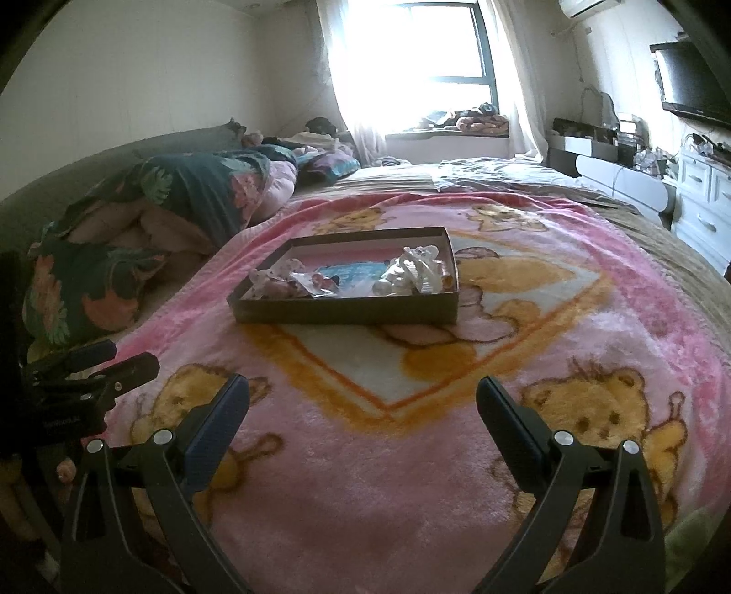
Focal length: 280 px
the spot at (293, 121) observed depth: 2.53 m
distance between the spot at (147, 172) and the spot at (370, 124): 2.51 m
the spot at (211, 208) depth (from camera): 0.58 m
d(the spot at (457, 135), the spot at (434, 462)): 2.99 m
